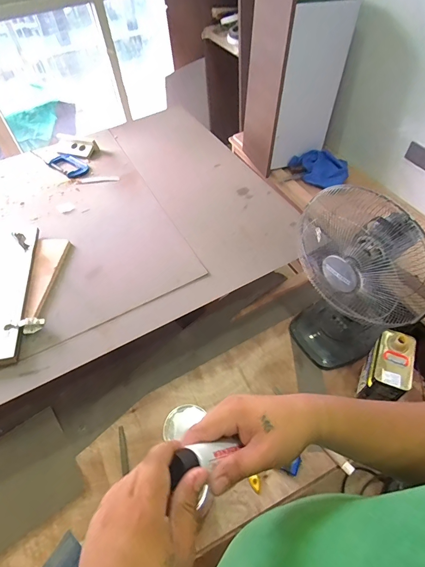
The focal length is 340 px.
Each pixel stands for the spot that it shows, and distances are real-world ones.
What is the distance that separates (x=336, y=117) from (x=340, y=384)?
1.273m

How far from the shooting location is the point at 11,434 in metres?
1.087

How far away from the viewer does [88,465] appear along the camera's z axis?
3.370 feet

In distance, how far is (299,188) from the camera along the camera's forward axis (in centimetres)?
160.2

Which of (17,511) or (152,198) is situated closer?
(17,511)

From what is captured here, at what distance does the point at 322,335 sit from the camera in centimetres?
114.9

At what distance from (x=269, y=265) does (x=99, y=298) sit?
0.562 m

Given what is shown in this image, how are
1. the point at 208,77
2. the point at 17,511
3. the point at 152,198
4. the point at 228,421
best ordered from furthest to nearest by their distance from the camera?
the point at 208,77
the point at 152,198
the point at 17,511
the point at 228,421

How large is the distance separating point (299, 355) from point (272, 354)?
91 mm

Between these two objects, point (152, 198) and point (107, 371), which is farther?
point (152, 198)

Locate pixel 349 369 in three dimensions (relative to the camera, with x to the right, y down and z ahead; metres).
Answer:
(0.440, 0.274, 1.097)

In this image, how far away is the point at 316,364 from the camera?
3.757 ft

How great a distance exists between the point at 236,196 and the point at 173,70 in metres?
1.245

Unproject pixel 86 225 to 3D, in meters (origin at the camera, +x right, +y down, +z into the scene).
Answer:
(-0.477, -0.219, 1.294)

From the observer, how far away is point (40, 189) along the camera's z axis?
1413 mm

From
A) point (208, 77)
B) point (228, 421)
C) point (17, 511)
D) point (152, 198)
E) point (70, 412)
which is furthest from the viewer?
point (208, 77)

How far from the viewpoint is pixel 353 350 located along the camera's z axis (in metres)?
1.131

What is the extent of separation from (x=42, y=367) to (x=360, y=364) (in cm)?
94.8

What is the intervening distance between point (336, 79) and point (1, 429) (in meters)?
1.895

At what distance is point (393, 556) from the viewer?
215 mm

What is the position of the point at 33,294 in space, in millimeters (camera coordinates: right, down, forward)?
(-564, 34, 1081)

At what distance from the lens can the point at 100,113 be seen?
226.5 cm

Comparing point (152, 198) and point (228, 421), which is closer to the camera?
point (228, 421)
